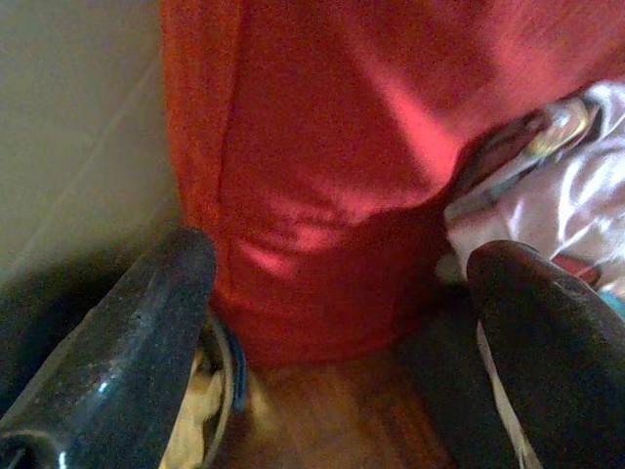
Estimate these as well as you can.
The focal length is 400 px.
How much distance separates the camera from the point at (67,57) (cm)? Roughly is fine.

27 centimetres

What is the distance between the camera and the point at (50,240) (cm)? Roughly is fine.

41 centimetres

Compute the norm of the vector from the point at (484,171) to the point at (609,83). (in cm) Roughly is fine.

11 centimetres

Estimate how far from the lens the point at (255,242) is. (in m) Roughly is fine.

0.30 metres

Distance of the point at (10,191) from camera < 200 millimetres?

no

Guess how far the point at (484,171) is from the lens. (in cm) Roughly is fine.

32 centimetres

